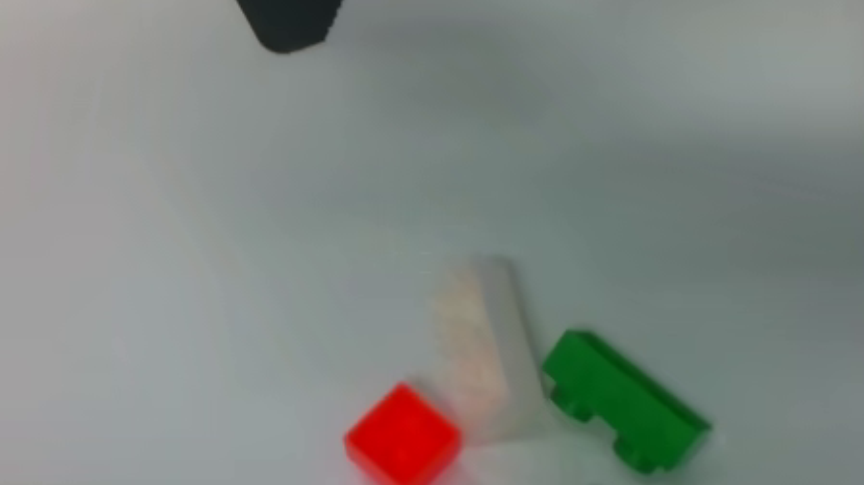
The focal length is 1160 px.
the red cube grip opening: 0.018 m
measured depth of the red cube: 0.216 m
